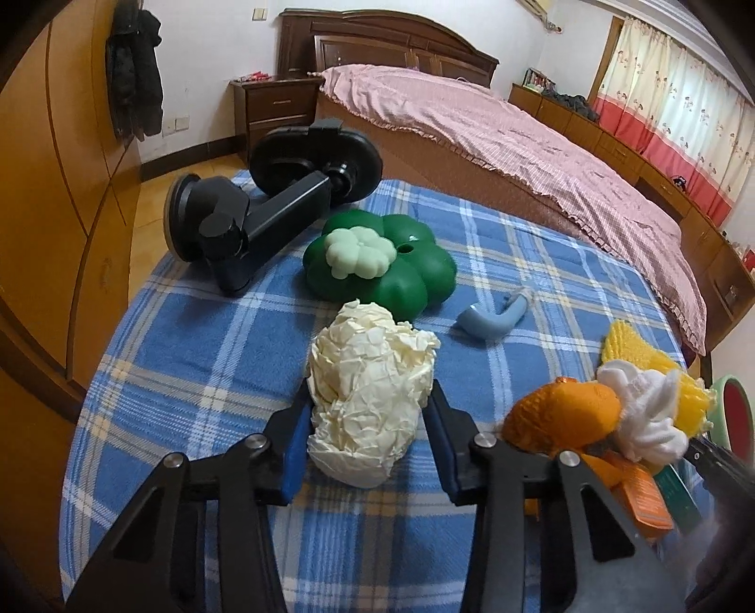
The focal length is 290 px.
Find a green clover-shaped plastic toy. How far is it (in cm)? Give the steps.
Position in the image: (420, 277)
Opposite edges: (313, 241), (455, 284)
Size in pixels = √((455 − 313)² + (284 − 241)²) = 148 px
Physical size ≈ 8.9 cm
Depth = focal length × physical size ÷ size in pixels = 290 × 8.9 ÷ 148 = 17.4 cm
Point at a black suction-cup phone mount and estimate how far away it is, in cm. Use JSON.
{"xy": [310, 152], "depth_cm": 19.2}
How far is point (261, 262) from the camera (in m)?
0.161
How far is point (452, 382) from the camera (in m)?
0.150
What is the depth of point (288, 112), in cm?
123.4
